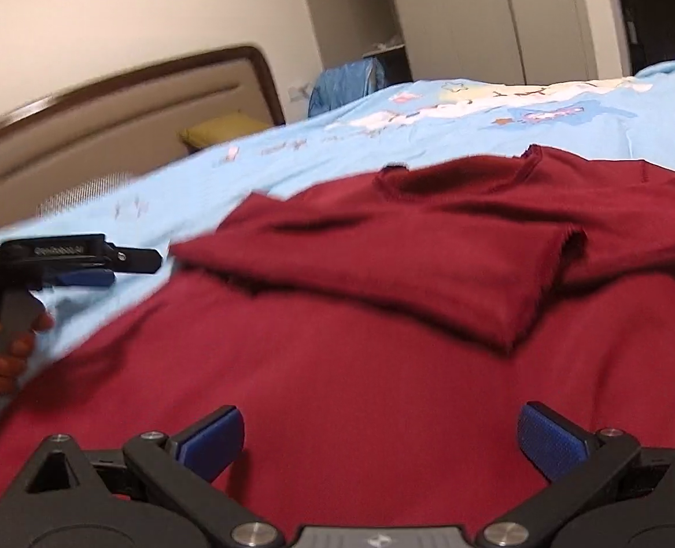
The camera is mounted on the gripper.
farther from lens, the shirt @ x=376, y=368 or the surface at x=199, y=331 = surface at x=199, y=331
line length the shirt @ x=376, y=368 to the surface at x=72, y=142 (millimeters) = 1807
range to the surface at x=182, y=193 (millimeters) = 869
nearer to lens (the surface at x=305, y=55 / the surface at x=72, y=142) = surface at x=72, y=142
the surface at x=132, y=397 camera range (millimeters) = 218
front-most of the surface at x=48, y=387, the surface at x=210, y=507 = surface at x=210, y=507
line length the surface at x=199, y=331 to the surface at x=48, y=387 (millimeters) = 130
